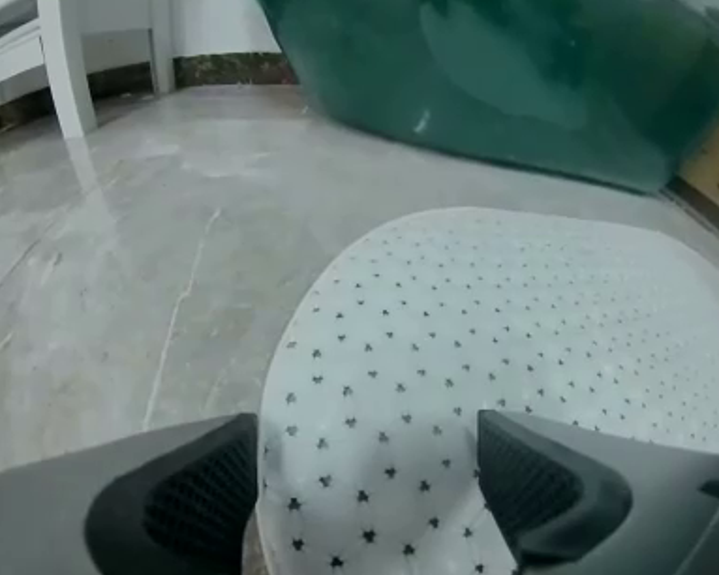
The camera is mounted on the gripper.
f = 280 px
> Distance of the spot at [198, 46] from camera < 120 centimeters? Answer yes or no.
Yes
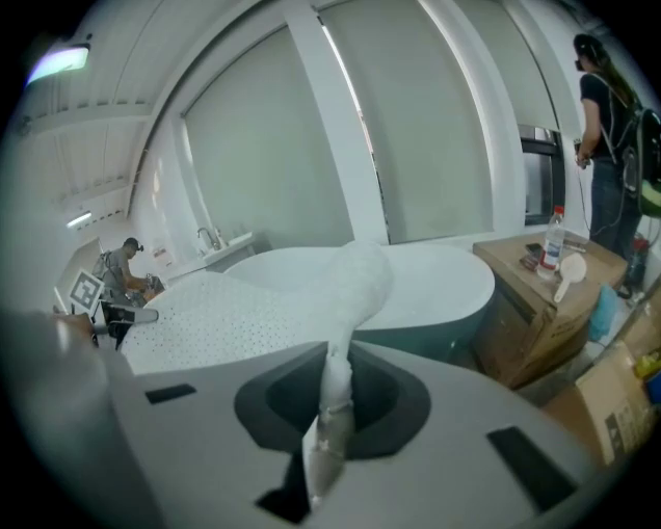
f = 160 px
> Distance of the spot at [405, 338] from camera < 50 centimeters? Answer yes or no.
Yes
